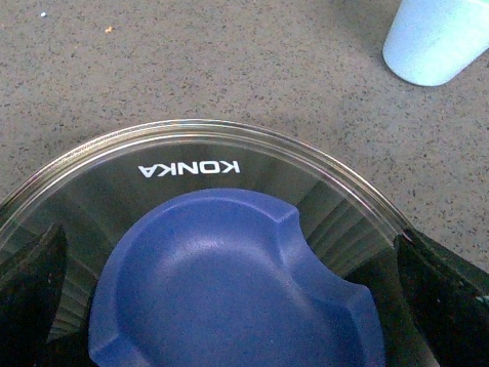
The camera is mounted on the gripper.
Query: How big is the sideways gap from the hand to the cup @ 460,2, and which way in inches?
Result: Right by 6.1 inches
Query: How much does the wrist need to advance for the fingertips to be even with the cup @ 460,2 in inches?
Result: Around 7.1 inches
Query: Up-down offset from the TCP line to the cup @ 460,2, per the wrist camera in inches?
Result: Up by 1.0 inches
